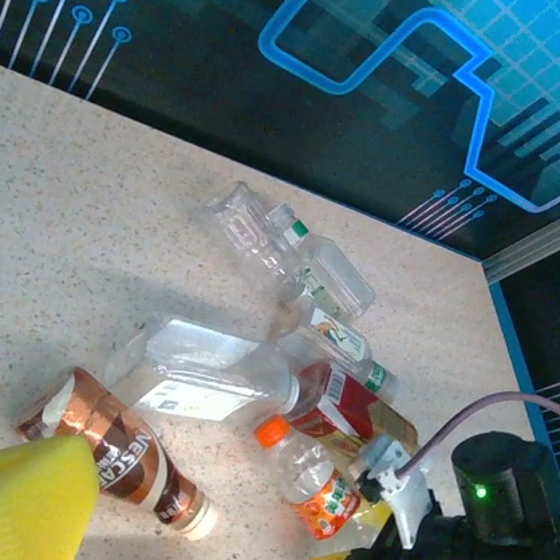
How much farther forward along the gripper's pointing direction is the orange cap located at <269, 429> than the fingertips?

Around 29.9 cm

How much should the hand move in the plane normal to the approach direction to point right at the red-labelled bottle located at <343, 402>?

Left 0.7 cm and down 27.3 cm

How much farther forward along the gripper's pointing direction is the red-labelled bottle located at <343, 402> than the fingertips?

Around 33.2 cm

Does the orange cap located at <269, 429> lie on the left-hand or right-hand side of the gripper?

Left

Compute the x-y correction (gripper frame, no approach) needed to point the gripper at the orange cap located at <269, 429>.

Left 7.5 cm and down 27.8 cm

